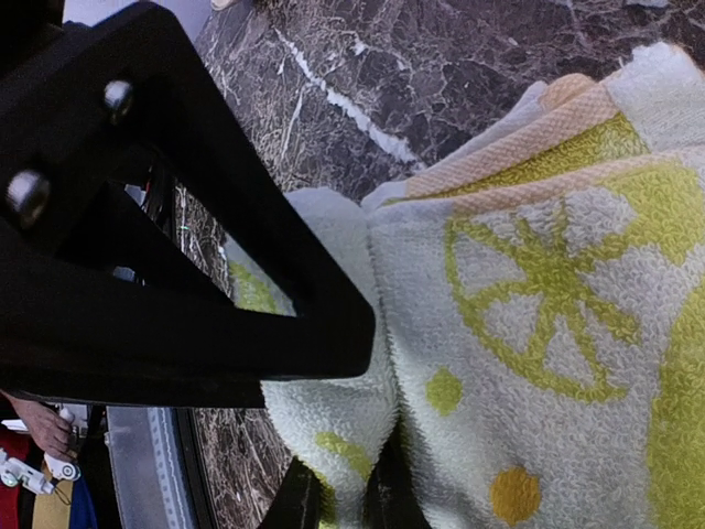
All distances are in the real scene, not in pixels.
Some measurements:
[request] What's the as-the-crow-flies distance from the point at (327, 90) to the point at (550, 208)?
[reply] About 4.8 inches, straight-line.
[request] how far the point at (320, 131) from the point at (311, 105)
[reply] approx 0.8 inches
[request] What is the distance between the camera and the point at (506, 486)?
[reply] 2.6 inches.
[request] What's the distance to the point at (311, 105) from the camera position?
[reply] I'd say 6.5 inches.
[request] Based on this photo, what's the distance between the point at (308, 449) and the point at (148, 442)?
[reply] Around 13.2 inches, point to point.
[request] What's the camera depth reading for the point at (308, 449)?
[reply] 2.9 inches or so.
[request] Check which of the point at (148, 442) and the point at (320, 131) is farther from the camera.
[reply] The point at (148, 442), by depth.
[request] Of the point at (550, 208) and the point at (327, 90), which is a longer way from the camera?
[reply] The farther one is the point at (327, 90).
